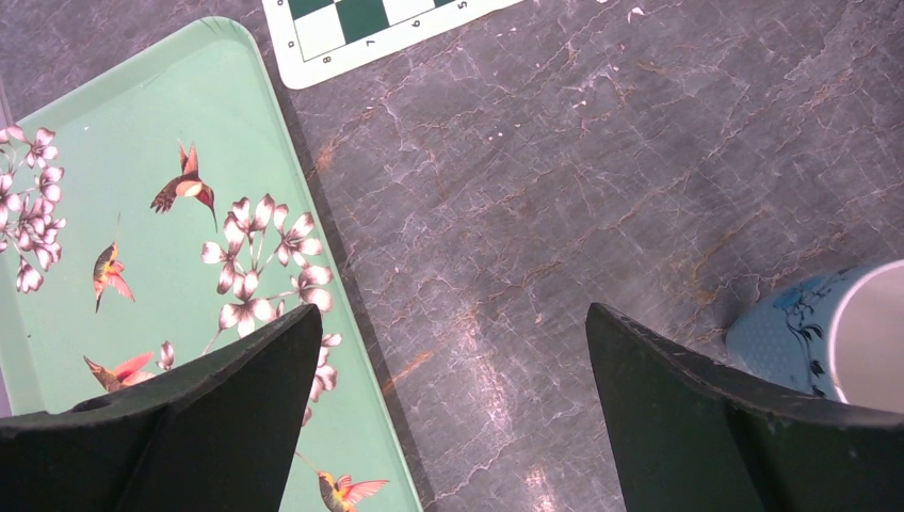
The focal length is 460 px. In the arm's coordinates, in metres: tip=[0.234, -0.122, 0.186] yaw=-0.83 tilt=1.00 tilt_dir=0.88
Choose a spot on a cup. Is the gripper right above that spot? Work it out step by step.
Cup: at (814, 340)
Going straight down, the gripper lands at: (507, 311)
Gap right in the picture ≈ 0.138 m
Gap up in the picture ≈ -0.012 m
Picture right, in the arm's axes = (cos(yaw), sin(yaw)) = (cos(-0.83), sin(-0.83)) = (0.675, -0.738)
Picture up, in the arm's axes = (-sin(yaw), cos(yaw)) = (0.738, 0.675)
Move = gap right * picture right + gap up * picture up = 0.138 * (0.675, -0.738) + (-0.012) * (0.738, 0.675) = (0.084, -0.110) m
Target = tip + move = (0.234, -0.122) + (0.084, -0.110) = (0.318, -0.232) m
Length of the move = sqrt(0.084^2 + (-0.110)^2) = 0.138 m
Lined up (within 0.02 m)? 0.138 >= 0.02, so no
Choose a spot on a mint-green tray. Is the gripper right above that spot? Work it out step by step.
Mint-green tray: at (187, 95)
Going straight down, the gripper lands at: (507, 311)
Gap right in the picture ≈ -0.258 m
Gap up in the picture ≈ 0.175 m
Picture right, in the arm's axes = (cos(yaw), sin(yaw)) = (cos(-0.83), sin(-0.83)) = (0.675, -0.738)
Picture up, in the arm's axes = (-sin(yaw), cos(yaw)) = (0.738, 0.675)
Move = gap right * picture right + gap up * picture up = -0.258 * (0.675, -0.738) + 0.175 * (0.738, 0.675) = (-0.045, 0.309) m
Target = tip + move = (0.234, -0.122) + (-0.045, 0.309) = (0.189, 0.187) m
Length of the move = sqrt((-0.045)^2 + 0.309^2) = 0.312 m
Lined up (within 0.02 m)? 0.312 >= 0.02, so no
